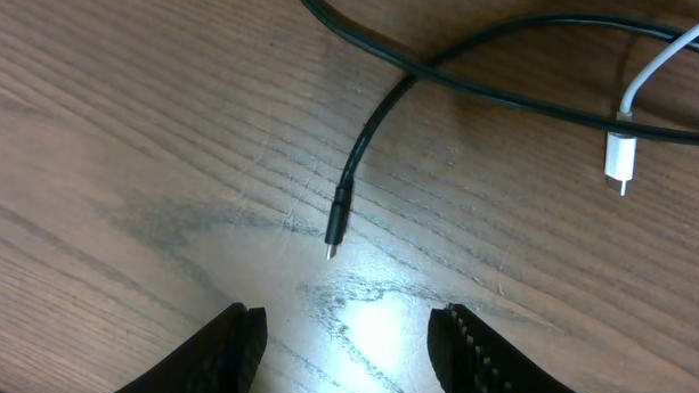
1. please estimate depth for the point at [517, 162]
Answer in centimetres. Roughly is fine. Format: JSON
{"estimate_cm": 15}
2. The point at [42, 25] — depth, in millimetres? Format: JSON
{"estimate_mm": 170}
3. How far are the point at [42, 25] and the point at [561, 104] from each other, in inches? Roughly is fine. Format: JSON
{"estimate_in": 9}
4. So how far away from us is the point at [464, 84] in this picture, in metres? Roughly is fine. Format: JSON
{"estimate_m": 0.14}
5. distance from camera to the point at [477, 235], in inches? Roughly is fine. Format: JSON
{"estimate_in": 6}
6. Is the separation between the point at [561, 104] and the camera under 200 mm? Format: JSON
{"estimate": true}
